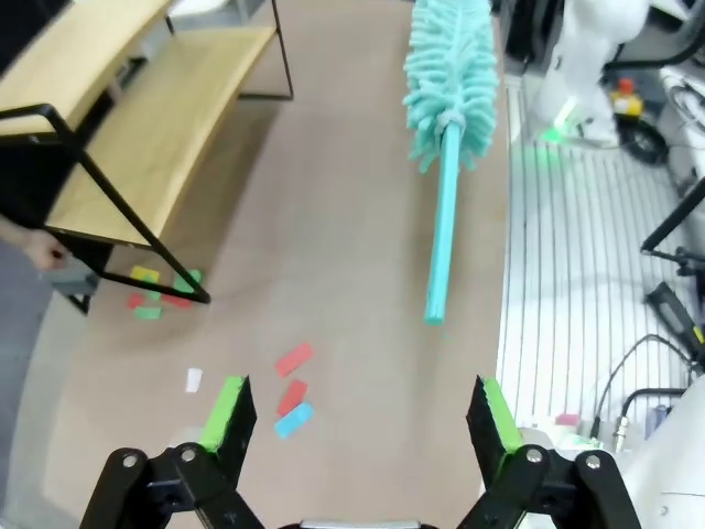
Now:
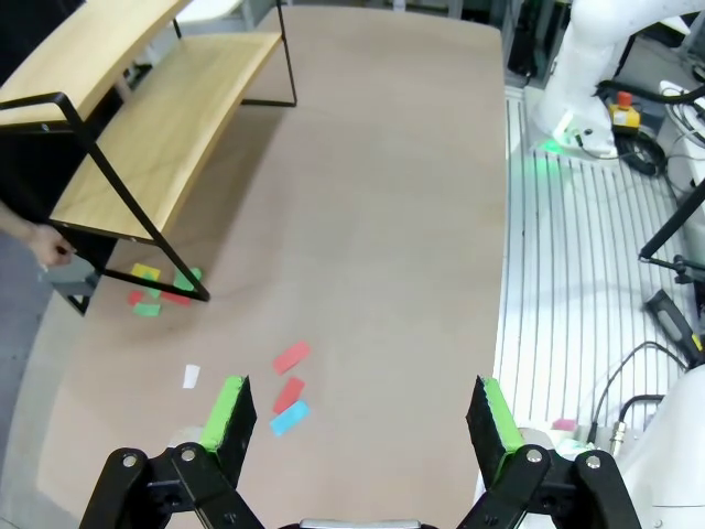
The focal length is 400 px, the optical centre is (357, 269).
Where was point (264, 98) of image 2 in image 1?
[261, 92]
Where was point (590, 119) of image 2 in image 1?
[592, 107]
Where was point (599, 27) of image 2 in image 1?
[600, 16]
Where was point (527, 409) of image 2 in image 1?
[530, 404]
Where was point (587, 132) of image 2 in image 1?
[588, 121]
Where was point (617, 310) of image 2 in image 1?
[619, 303]
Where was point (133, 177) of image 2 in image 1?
[128, 181]
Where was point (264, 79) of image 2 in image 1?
[260, 73]
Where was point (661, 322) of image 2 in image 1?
[663, 314]
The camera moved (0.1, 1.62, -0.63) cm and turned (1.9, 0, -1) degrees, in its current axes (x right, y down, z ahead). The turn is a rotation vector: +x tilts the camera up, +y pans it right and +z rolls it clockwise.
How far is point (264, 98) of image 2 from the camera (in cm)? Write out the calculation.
Match in image 1: (261, 92)
Lens distortion: too large to triangulate
Estimated depth: about 72.4 cm
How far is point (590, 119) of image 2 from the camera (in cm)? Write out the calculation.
Match in image 1: (592, 107)
Lens distortion: too large to triangulate
Estimated depth: about 77.1 cm
